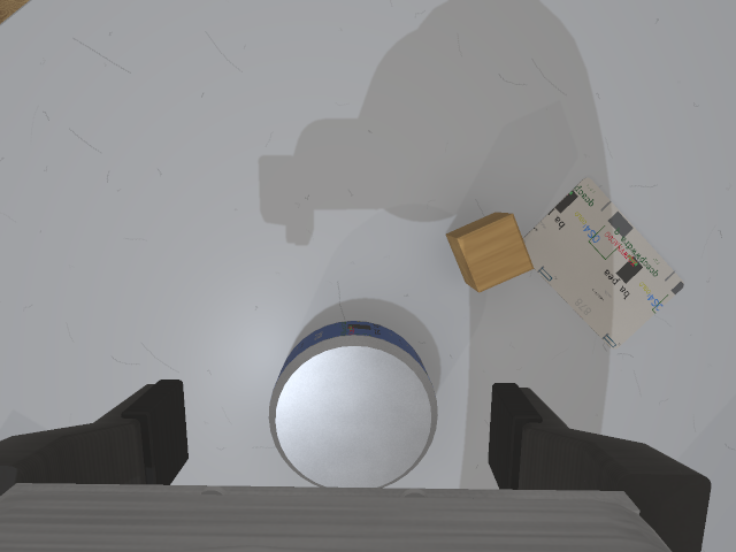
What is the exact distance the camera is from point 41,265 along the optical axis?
23.8 centimetres

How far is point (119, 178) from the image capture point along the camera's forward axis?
0.23 meters

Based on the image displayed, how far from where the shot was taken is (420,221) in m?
0.24

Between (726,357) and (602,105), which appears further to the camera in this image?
(726,357)

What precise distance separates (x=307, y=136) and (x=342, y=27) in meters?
0.06

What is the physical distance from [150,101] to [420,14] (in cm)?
14.2

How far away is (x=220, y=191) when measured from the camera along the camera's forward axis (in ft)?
0.77

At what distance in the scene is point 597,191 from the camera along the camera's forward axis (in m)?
0.24

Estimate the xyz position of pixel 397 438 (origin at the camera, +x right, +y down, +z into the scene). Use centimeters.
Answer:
(1.5, 8.1, 22.4)

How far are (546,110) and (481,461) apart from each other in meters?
0.20

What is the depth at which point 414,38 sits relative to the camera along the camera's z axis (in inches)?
8.90

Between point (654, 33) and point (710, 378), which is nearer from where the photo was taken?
point (654, 33)

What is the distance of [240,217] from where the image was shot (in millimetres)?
238

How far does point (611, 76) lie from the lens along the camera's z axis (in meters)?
0.23

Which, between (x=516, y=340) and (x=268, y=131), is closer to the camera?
(x=268, y=131)

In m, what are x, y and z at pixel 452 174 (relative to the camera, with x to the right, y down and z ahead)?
(0.045, -0.054, 0.238)

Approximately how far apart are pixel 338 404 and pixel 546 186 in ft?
0.52
